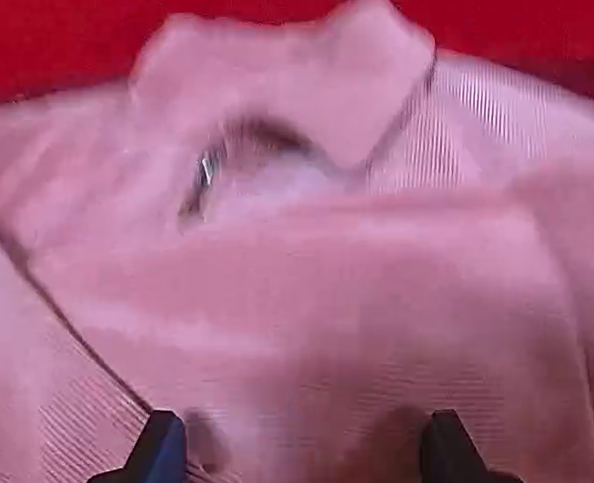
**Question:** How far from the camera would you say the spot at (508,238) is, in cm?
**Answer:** 15 centimetres

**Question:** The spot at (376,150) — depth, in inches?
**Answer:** 8 inches

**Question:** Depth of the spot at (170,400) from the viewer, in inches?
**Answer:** 5 inches

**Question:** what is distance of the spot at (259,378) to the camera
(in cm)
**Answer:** 13 centimetres

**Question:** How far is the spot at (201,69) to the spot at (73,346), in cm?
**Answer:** 19 centimetres

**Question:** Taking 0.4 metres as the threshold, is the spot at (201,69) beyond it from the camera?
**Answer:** No

